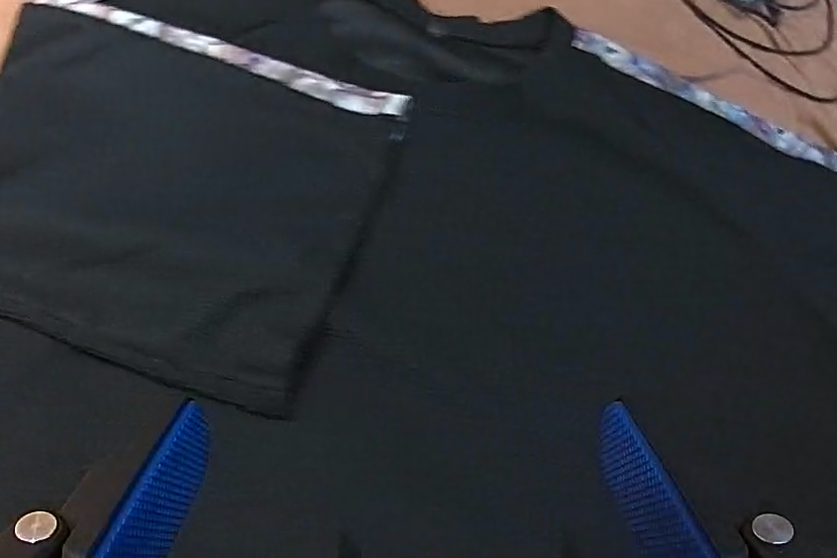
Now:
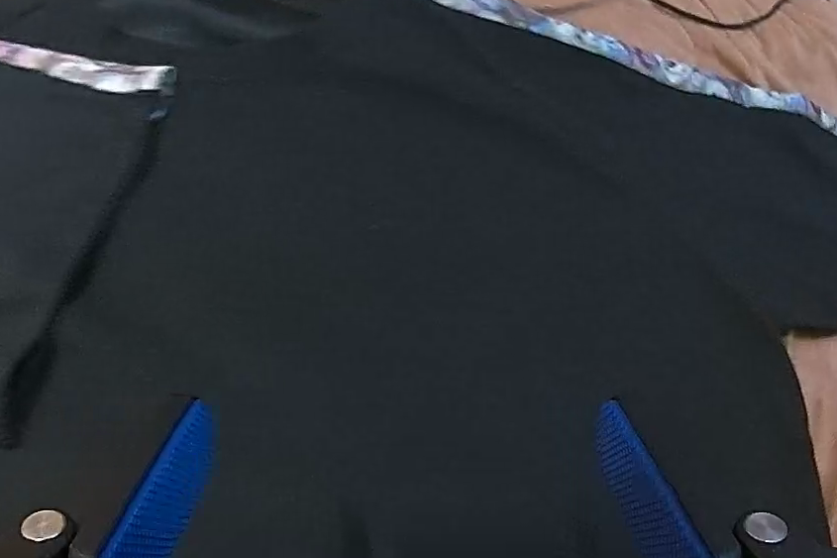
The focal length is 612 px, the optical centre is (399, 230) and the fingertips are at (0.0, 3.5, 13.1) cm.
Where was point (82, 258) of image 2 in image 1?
[346, 258]
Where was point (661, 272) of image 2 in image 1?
[778, 305]
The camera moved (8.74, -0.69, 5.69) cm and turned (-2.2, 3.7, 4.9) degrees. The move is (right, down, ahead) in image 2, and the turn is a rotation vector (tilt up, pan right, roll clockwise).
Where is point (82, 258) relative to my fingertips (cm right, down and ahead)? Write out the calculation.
Same point in image 1: (346, 258)
Lens distortion: too large to triangulate
Estimated depth ≈ 22.7 cm
Right of the camera ≈ -13.0 cm
Down from the camera ≈ 1.1 cm
Offset = (right, down, depth) − fingertips = (-13.0, 1.1, 22.7) − (0.0, 3.5, 13.1) = (-13.0, -2.4, 9.6) cm
If I closed now, would that point be between the fingertips? no
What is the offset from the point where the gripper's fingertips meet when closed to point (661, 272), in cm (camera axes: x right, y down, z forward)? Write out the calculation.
Same point in image 1: (778, 305)
Lens distortion: too large to triangulate
Estimated depth ≈ 28.4 cm
Right of the camera ≈ 13.0 cm
Down from the camera ≈ 2.1 cm
Offset = (right, down, depth) − fingertips = (13.0, 2.1, 28.4) − (0.0, 3.5, 13.1) = (13.0, -1.4, 15.3) cm
If I closed now, would that point be between the fingertips? no
